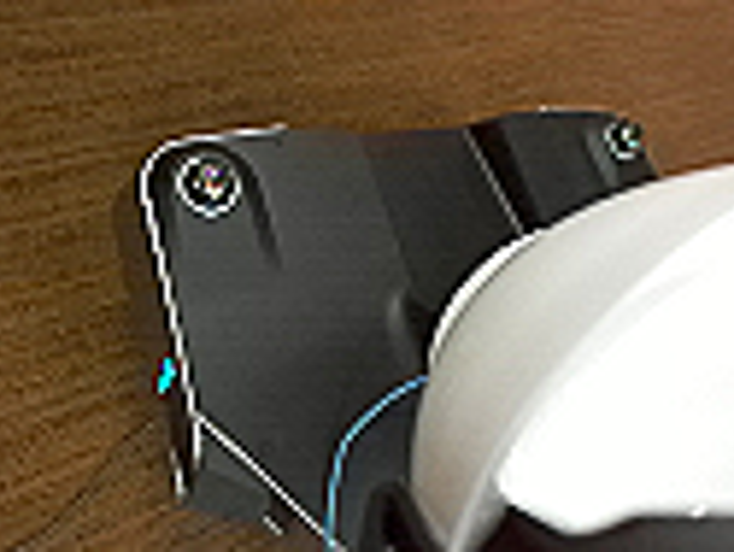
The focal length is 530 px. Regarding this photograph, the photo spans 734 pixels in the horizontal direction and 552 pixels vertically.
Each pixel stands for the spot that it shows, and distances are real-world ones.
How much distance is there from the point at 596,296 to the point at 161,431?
2.183 feet

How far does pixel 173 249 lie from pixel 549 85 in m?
0.92

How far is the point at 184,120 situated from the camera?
78.8 centimetres

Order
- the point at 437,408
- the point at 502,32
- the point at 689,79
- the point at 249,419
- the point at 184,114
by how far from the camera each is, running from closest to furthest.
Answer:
the point at 437,408 < the point at 249,419 < the point at 184,114 < the point at 502,32 < the point at 689,79

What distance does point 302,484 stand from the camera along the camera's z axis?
41.6 centimetres

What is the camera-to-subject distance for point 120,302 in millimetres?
698

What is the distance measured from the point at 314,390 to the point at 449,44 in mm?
807

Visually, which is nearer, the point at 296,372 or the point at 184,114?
the point at 296,372

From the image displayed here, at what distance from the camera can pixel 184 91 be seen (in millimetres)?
797

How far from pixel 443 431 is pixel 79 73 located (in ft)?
2.59

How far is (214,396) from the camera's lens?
0.42m

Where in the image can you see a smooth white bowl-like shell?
(642, 355)

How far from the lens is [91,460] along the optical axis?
65.4 centimetres

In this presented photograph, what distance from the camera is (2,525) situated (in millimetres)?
609

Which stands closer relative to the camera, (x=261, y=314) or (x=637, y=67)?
(x=261, y=314)

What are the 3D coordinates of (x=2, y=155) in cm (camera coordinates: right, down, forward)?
(-48.6, -16.1, 68.7)

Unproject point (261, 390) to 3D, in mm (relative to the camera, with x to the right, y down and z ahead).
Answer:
(-86, 93, 430)

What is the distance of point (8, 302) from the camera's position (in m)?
0.66
